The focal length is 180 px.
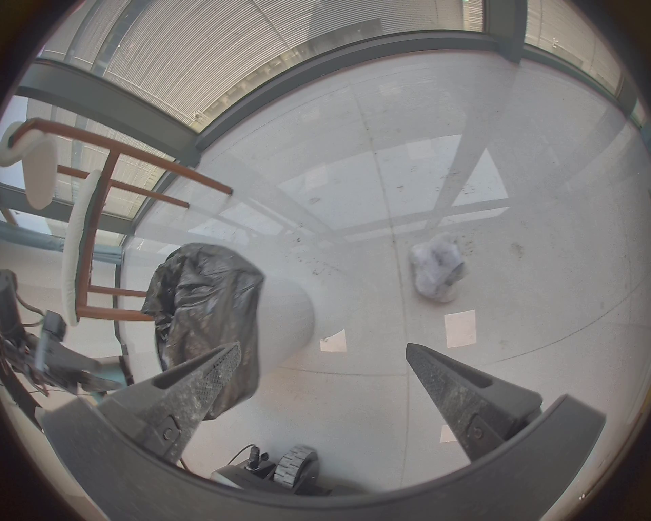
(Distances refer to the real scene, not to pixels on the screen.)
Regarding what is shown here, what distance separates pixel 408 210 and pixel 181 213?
3.213 ft

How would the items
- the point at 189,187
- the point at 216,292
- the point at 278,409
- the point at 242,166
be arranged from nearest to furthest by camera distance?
1. the point at 216,292
2. the point at 278,409
3. the point at 242,166
4. the point at 189,187

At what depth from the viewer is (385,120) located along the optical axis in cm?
36.0

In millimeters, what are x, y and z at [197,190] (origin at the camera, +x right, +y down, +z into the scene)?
(-583, -327, 670)

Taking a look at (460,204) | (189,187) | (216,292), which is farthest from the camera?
(189,187)

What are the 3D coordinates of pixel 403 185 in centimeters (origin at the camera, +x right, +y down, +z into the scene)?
(16.6, -15.9, 33.2)

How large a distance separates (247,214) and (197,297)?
418 millimetres

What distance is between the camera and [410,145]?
332 millimetres

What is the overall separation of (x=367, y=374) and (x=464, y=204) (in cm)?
39.1

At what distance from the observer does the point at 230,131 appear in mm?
642

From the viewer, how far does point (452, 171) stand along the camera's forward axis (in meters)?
0.291

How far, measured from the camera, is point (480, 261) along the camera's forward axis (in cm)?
25.9

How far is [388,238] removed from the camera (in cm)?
33.4

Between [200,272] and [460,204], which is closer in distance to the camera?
[200,272]

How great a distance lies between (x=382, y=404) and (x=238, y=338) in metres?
0.332

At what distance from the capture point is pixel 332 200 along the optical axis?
0.392m

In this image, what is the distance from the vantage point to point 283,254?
1.401 ft

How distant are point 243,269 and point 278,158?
1.481ft

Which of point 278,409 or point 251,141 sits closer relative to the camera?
point 278,409

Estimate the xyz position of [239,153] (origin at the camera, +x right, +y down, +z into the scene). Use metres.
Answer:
(-0.325, -0.417, 0.573)

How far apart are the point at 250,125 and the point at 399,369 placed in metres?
0.943

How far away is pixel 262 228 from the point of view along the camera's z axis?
46.6 cm

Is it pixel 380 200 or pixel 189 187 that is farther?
pixel 189 187
